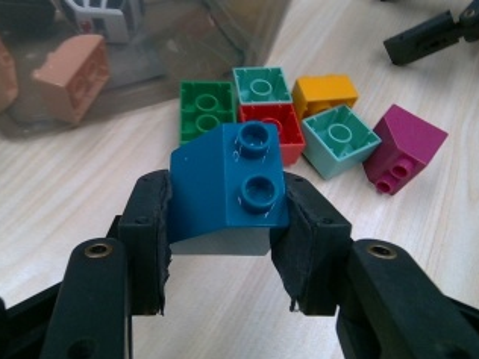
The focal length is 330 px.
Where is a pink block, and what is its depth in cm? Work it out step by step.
Position in the image: (413, 138)
Edge pixels: (375, 185), (420, 118)
Size in the image = √((420 − 375)² + (185 − 118)²) = 81 px
Actual size ≈ 4.2 cm
Depth = focal length × actual size / size in the image = 330 × 4.2 / 81 = 17.1 cm
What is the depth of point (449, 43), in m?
0.22
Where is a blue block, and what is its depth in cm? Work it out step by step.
Position in the image: (343, 141)
Edge pixels: (310, 160), (359, 119)
Size in the image = √((359 − 310)² + (160 − 119)²) = 64 px
Actual size ≈ 3.7 cm
Depth = focal length × actual size / size in the image = 330 × 3.7 / 64 = 19.1 cm
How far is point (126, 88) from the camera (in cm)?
19.7
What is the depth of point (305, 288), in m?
0.07
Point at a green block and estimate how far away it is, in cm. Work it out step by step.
Position in the image: (206, 97)
Edge pixels: (181, 113), (235, 113)
Size in the image = 235 − 181 = 54 px
Actual size ≈ 3.2 cm
Depth = focal length × actual size / size in the image = 330 × 3.2 / 54 = 19.6 cm
